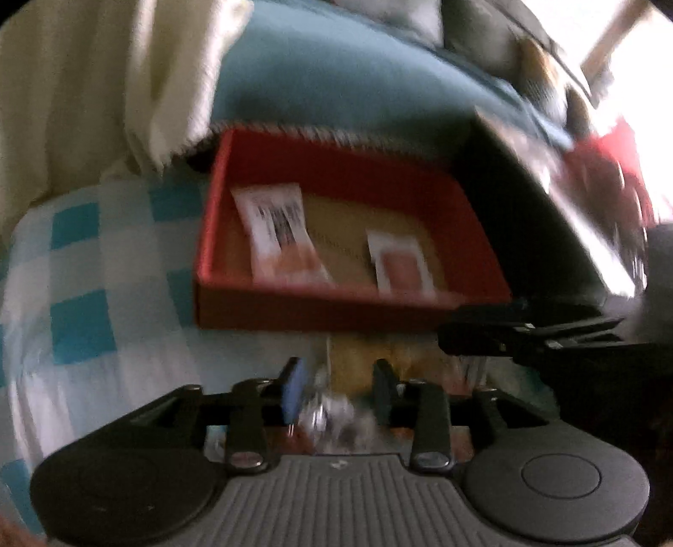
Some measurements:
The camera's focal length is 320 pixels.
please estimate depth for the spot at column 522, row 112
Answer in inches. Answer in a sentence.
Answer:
The camera sees the spot at column 522, row 112 at a depth of 20.8 inches.
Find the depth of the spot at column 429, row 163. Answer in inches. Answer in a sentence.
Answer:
The camera sees the spot at column 429, row 163 at a depth of 17.1 inches.
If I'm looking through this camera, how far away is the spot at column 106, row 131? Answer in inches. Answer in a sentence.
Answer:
From where the picture was taken, the spot at column 106, row 131 is about 8.9 inches away.
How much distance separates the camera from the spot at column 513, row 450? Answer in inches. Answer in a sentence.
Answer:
The image puts the spot at column 513, row 450 at a depth of 2.2 inches.
